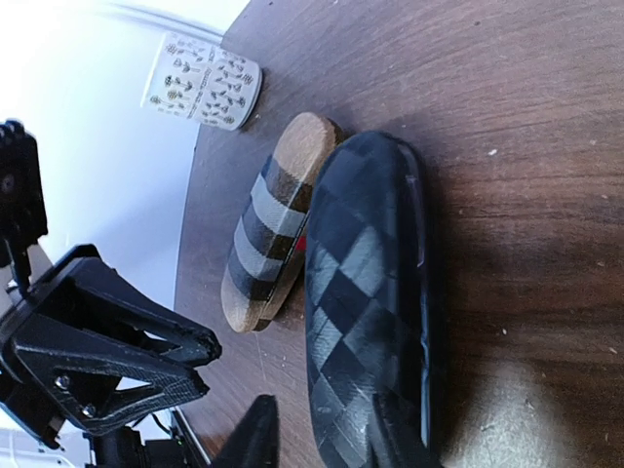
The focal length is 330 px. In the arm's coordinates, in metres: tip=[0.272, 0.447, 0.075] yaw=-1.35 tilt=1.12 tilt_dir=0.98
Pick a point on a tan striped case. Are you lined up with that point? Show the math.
Tan striped case: at (265, 262)
Going straight down, the gripper lands at: (368, 400)
Error right in the picture ~ -0.089 m
Error up in the picture ~ 0.066 m
Picture right, in the arm's axes = (cos(yaw), sin(yaw)) = (cos(-1.35), sin(-1.35)) = (0.219, -0.976)
Picture up, in the arm's axes = (-sin(yaw), cos(yaw)) = (0.976, 0.219)
Move = error right * picture right + error up * picture up = -0.089 * (0.219, -0.976) + 0.066 * (0.976, 0.219) = (0.045, 0.101) m
Target = tip + move = (0.272, 0.447) + (0.045, 0.101) = (0.317, 0.548) m
Distance to move = sqrt(0.045**2 + 0.101**2) = 0.111 m
Lined up (within 0.02 m)? 0.111 >= 0.02, so no
